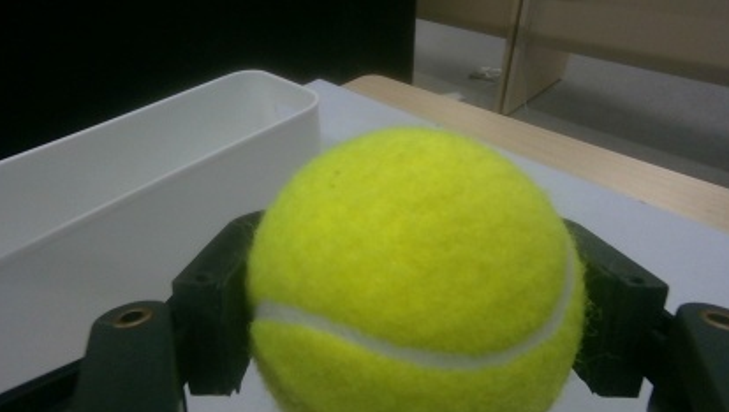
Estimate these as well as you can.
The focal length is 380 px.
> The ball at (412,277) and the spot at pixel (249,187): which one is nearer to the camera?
The ball at (412,277) sits closer.
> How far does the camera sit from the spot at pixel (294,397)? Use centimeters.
About 6.1 cm.
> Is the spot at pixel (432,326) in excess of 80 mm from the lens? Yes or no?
no
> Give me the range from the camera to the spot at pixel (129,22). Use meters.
I'd say 0.948 m.
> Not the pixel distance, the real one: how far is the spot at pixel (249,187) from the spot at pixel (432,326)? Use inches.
I'd say 8.6 in.
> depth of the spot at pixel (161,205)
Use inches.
It's roughly 8.2 in from the lens.
